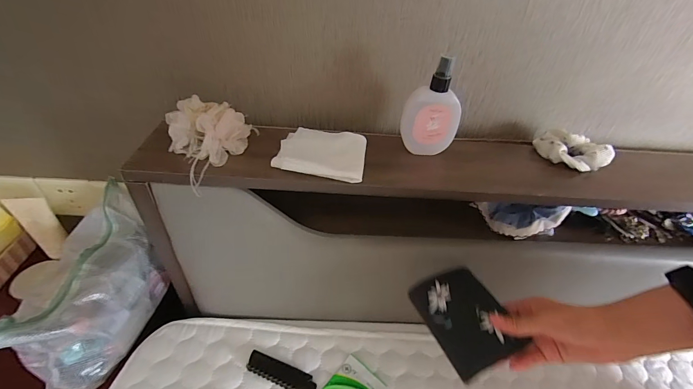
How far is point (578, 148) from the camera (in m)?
0.44
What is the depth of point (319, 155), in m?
0.41
